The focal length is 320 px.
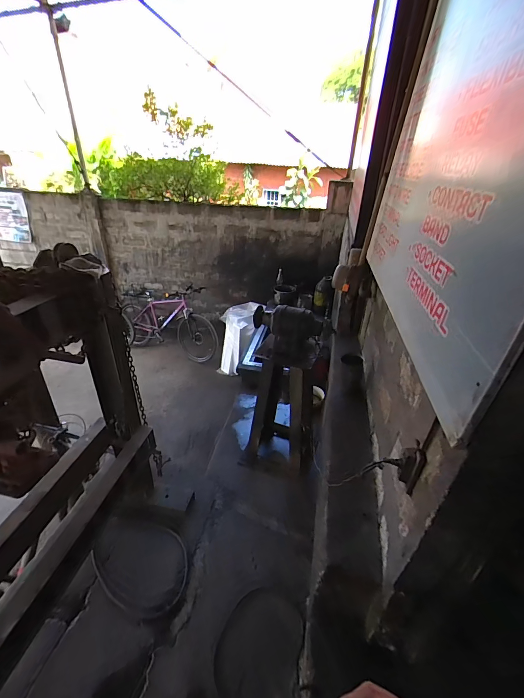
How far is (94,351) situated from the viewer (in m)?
1.26

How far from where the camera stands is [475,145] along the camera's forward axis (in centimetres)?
73.7

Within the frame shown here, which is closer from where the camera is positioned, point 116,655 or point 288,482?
point 116,655

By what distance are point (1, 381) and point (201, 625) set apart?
1.29 metres

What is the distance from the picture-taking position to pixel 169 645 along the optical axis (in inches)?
50.48

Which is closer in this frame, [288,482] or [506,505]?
[506,505]

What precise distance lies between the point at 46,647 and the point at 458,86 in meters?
2.38

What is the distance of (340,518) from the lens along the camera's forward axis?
117.0cm

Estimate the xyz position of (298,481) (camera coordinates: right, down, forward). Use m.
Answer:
(0.215, 0.791, 1.903)

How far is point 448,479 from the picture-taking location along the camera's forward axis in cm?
67.5

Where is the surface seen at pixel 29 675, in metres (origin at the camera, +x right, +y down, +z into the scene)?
(-0.846, 1.192, 1.162)

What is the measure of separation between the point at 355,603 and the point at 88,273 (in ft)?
4.54

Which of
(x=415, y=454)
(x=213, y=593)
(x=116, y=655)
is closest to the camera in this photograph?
(x=415, y=454)

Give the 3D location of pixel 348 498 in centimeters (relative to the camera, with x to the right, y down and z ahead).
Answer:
(33.8, 58.9, 125.4)

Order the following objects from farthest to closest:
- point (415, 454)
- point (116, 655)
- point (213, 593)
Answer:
point (213, 593), point (116, 655), point (415, 454)

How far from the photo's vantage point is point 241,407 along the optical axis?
2652 millimetres

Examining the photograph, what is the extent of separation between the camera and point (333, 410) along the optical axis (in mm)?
2072

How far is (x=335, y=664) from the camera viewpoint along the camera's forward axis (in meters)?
1.05

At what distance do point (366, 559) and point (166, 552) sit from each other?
3.376ft

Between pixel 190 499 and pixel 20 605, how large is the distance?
0.95 meters

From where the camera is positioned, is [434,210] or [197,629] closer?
[434,210]

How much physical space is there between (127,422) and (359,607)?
1169mm

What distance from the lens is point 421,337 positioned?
882 mm
